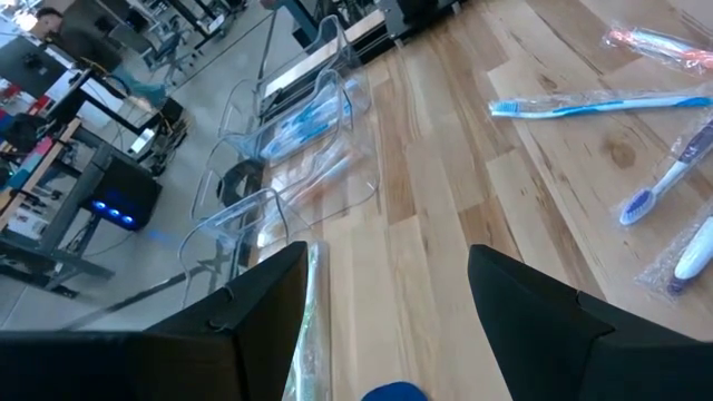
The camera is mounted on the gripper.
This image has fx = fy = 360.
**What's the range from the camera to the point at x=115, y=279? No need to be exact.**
Maybe 121 in.

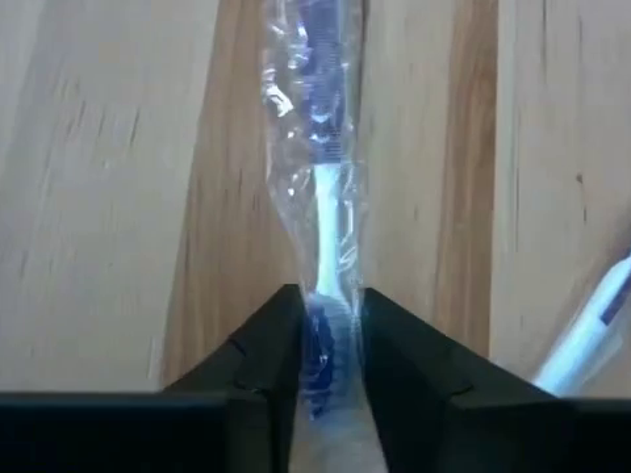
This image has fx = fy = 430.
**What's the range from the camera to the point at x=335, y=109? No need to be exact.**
Maybe 4 in.

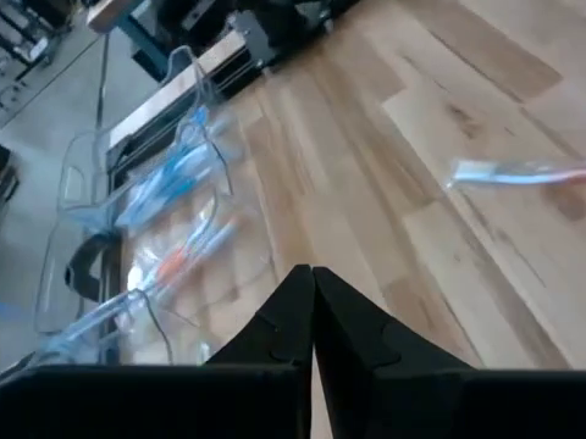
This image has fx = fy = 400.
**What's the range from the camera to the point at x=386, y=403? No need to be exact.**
Maybe 2 in.

